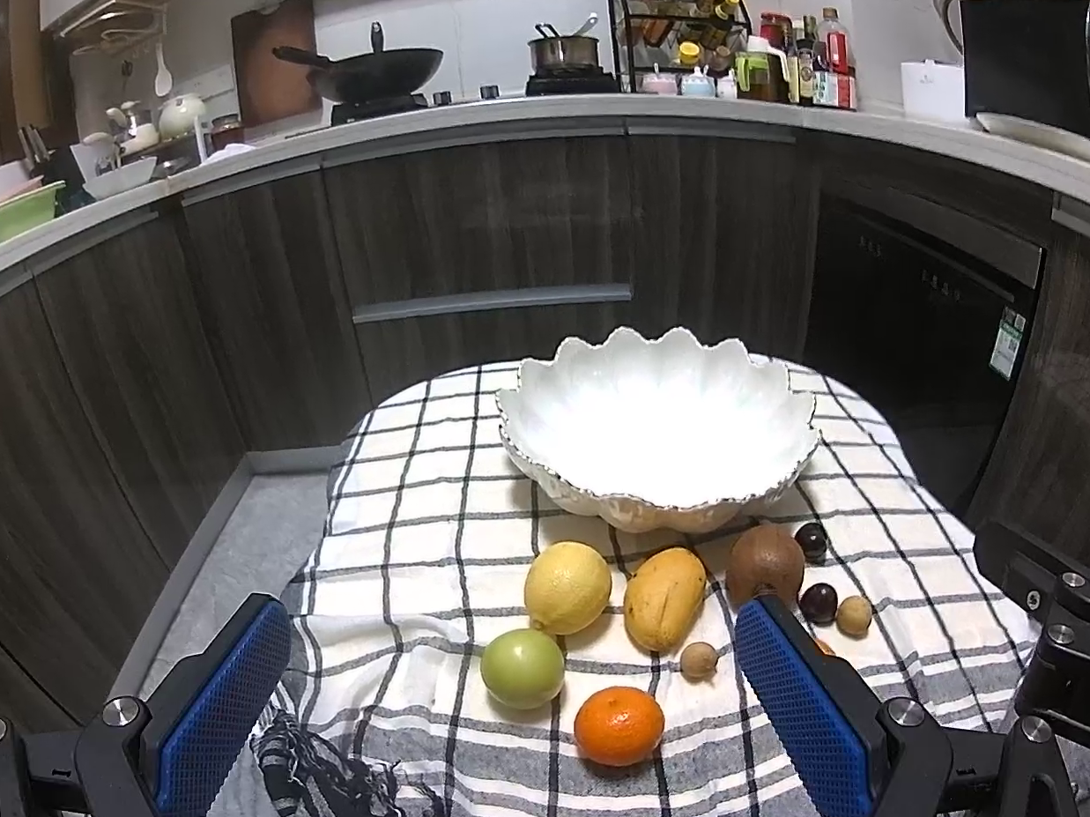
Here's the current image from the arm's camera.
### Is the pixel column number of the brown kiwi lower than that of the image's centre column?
No

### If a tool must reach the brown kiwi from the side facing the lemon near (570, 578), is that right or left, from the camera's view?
Left

